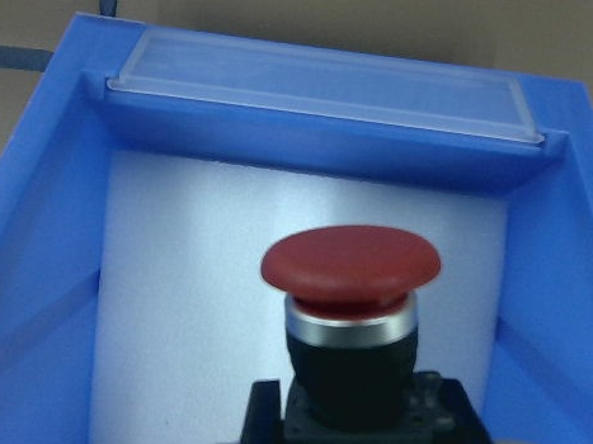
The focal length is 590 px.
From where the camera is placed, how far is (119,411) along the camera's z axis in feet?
0.88

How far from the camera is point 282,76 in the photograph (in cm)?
21.6

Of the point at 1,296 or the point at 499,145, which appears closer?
the point at 1,296

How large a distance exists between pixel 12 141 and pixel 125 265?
85 mm

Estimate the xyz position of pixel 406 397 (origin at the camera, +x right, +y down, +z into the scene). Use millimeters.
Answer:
(27, 43, 143)

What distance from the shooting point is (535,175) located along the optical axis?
228mm

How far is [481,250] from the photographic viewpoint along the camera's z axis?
254 mm

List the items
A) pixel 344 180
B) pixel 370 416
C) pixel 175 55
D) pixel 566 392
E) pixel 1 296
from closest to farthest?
pixel 370 416, pixel 1 296, pixel 566 392, pixel 175 55, pixel 344 180

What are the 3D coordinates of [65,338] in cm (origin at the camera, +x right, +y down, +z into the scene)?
(-8.7, 4.4, 22.6)

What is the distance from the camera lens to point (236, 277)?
0.844 ft

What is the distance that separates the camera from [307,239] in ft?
0.49

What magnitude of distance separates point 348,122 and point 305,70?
0.03 m

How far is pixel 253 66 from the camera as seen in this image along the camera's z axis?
218mm

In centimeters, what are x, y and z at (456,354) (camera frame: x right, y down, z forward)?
(7.1, 5.9, 26.0)

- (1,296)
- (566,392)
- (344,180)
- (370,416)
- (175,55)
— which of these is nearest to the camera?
(370,416)

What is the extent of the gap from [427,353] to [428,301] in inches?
0.93

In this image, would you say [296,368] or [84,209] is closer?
[296,368]

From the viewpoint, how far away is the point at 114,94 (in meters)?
0.21

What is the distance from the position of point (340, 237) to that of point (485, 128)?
9.1cm

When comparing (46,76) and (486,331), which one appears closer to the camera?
(46,76)

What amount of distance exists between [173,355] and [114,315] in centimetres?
3.1

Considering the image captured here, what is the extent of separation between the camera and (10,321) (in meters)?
0.18
